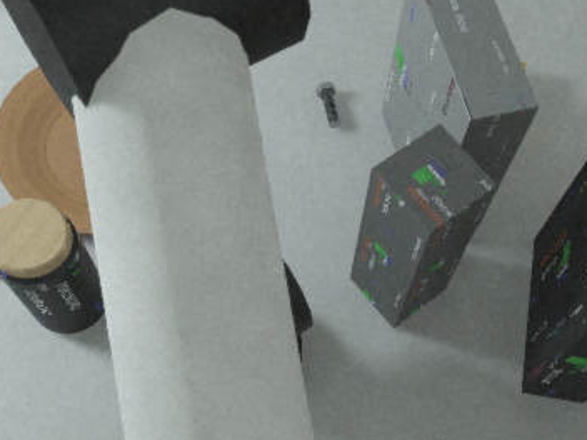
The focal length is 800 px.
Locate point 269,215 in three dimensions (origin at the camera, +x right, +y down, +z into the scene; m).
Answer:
(-0.009, -0.001, 0.324)

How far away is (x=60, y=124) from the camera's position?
867mm

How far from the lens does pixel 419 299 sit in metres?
0.74

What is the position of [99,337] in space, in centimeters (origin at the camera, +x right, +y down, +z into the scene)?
(-18.0, 11.2, 76.7)

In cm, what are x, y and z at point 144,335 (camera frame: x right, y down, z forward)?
(-5.4, 4.3, 29.7)

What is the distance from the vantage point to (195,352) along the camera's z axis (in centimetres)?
29.1

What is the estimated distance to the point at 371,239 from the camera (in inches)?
27.20

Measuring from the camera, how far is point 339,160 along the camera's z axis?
33.85 inches

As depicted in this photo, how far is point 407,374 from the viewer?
753mm

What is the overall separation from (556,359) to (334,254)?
0.26 metres

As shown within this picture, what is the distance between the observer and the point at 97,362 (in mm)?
756

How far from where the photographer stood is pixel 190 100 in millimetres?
313

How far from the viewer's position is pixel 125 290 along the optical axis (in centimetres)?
30.4
